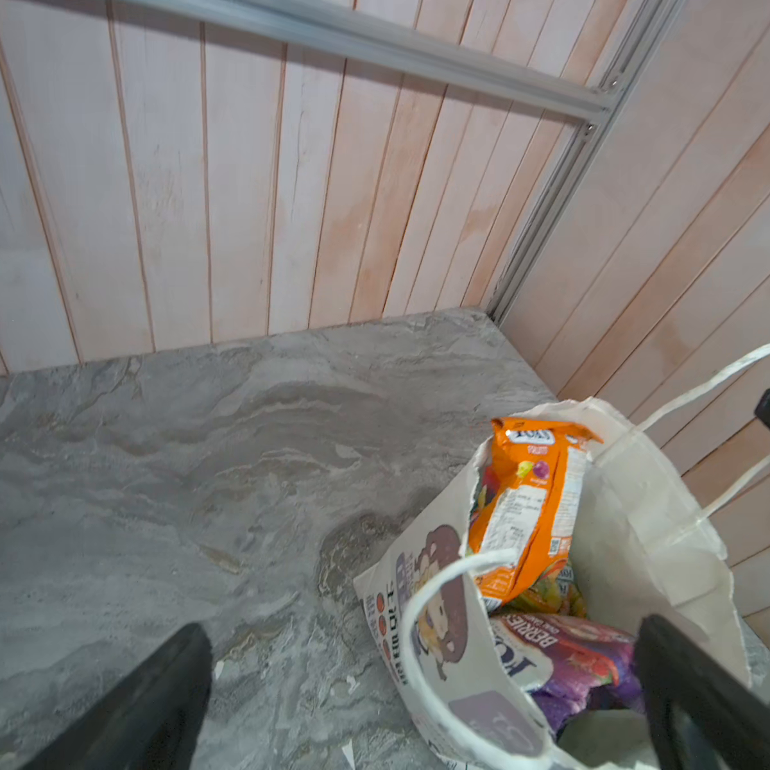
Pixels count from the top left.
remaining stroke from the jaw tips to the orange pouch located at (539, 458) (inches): 7.3
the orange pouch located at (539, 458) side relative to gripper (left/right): right
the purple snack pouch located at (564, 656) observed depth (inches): 9.9
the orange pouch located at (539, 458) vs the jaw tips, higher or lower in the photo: higher
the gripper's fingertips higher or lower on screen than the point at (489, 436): lower
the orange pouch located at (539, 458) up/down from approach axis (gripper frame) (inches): 3.3 down
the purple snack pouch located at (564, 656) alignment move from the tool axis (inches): 3.2 to the right and 6.0 down
